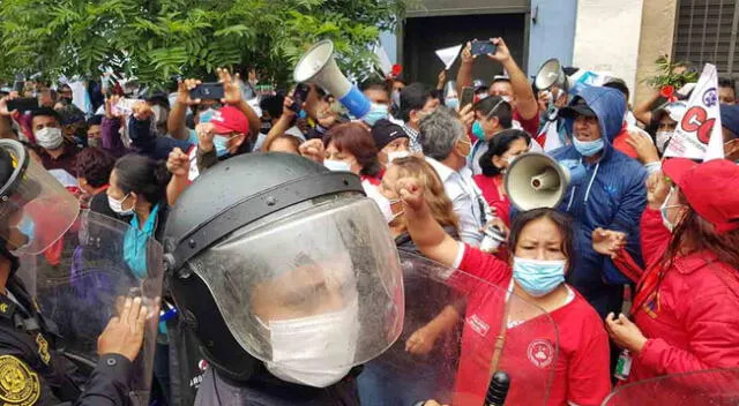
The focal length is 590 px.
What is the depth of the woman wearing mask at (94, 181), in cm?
370.7
